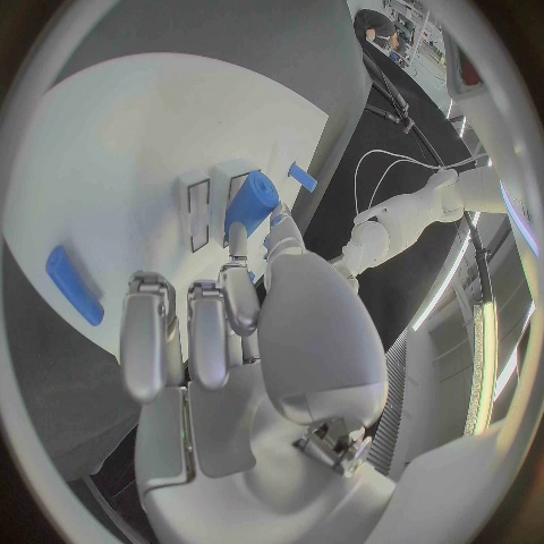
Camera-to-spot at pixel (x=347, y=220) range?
65.6 cm
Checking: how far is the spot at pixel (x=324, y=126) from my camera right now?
22.8 cm
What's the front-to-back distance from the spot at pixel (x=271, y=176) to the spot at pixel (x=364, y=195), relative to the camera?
38.8 cm
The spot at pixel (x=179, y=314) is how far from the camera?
18.0 cm
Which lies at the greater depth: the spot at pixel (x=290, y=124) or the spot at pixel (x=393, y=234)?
The spot at pixel (x=393, y=234)
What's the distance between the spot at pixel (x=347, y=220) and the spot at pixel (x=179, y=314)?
72.9 cm
